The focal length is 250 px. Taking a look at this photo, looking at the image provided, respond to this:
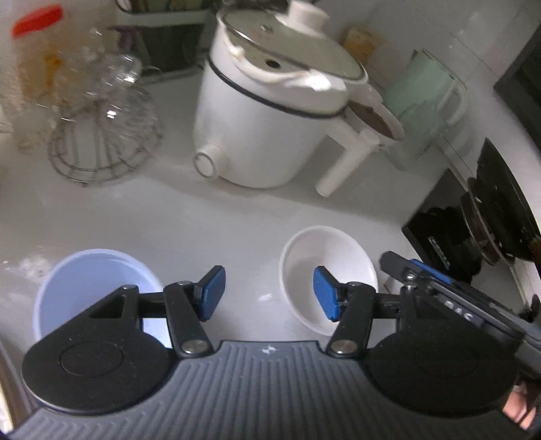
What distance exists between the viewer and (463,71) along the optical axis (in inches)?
21.29

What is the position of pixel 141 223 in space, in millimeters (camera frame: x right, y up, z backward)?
(-140, -12, -252)

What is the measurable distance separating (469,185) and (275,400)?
0.63 meters

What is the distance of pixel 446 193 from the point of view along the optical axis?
552mm

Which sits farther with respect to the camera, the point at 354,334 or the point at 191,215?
the point at 191,215

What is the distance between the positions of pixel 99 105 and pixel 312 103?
215mm

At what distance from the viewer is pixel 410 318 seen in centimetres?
7.1

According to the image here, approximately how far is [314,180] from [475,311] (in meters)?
0.30

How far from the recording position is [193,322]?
7.2 cm

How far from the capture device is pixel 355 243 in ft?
0.93

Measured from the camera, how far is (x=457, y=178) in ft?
2.17

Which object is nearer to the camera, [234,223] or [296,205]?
[234,223]

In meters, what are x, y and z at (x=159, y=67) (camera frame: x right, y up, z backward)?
(-0.194, 0.252, -0.363)

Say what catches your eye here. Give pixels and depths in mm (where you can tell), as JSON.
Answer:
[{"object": "white electric pot", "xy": [271, 112], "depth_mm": 224}, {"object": "white counter", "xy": [220, 217], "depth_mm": 294}, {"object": "pale blue bowl", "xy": [88, 284], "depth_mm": 175}, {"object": "small white bowl", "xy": [325, 261]}]

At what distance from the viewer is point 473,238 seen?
42.6 cm

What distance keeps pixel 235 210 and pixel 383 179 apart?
12.37 inches

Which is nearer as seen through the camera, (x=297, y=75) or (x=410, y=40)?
(x=297, y=75)

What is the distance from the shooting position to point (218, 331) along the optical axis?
0.735 ft
